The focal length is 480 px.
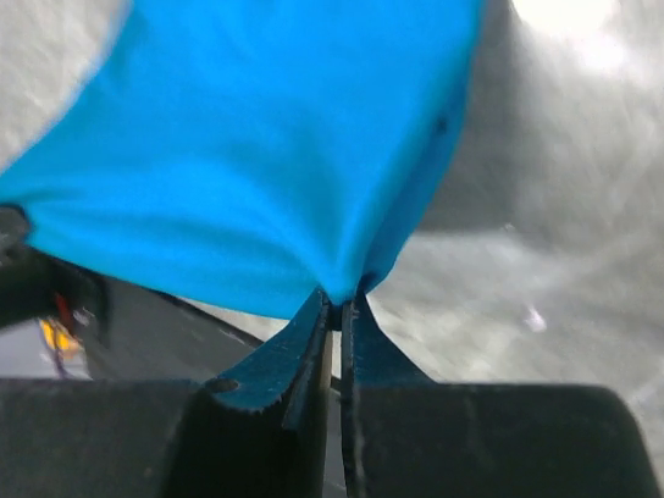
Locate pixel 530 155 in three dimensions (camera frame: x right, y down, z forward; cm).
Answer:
(7.7, -3.6, 18.0)

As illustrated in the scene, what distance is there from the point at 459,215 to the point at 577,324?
0.211ft

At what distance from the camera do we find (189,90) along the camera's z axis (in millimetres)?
255

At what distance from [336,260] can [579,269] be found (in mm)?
99

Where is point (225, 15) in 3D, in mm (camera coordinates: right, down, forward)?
(-54, -119, 242)

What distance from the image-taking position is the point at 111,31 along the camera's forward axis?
328 mm

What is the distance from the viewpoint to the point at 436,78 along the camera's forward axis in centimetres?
18.0

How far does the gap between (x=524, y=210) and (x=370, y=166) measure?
65 millimetres

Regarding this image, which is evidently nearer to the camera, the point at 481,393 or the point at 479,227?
the point at 481,393

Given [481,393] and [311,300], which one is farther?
[311,300]

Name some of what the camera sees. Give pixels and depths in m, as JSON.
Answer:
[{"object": "tabletop", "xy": [591, 217], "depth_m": 0.172}]

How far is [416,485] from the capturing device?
0.029 metres

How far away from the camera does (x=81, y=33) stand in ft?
1.158

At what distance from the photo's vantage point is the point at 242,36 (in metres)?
0.237

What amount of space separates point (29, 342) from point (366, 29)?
0.564 meters

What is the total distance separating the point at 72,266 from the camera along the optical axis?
43.8cm

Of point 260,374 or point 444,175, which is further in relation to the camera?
point 444,175

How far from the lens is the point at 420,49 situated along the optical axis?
185 millimetres
